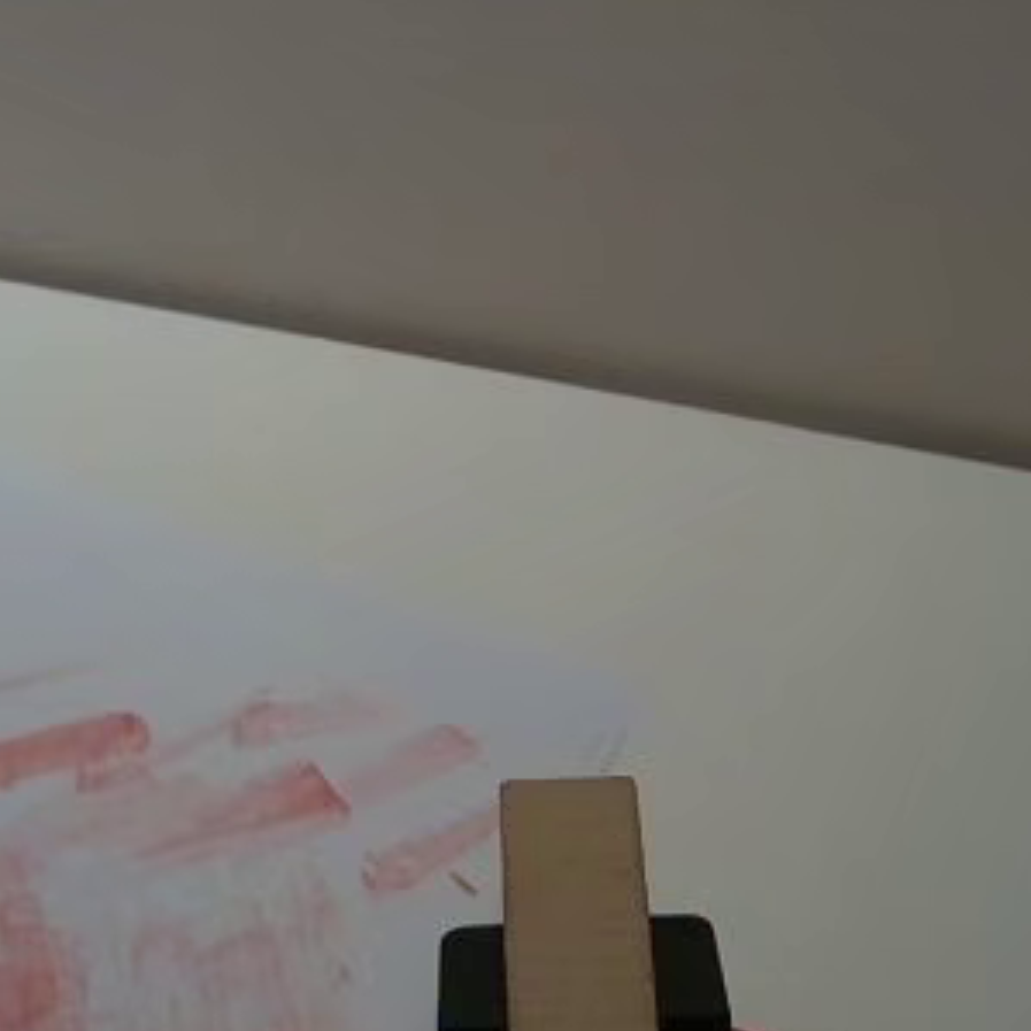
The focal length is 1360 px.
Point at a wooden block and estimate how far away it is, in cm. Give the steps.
Pixel: (581, 915)
Edge pixels: (507, 990), (652, 984)
Size in the image = √((652 - 507)² + (990 - 984)²) = 145 px
Real size ≈ 1.7 cm
Distance = focal length · real size / size in the image = 1360 · 1.7 / 145 = 15.9 cm
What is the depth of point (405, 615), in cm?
33.1
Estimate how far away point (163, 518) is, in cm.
35.3
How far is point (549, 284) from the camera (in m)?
0.38
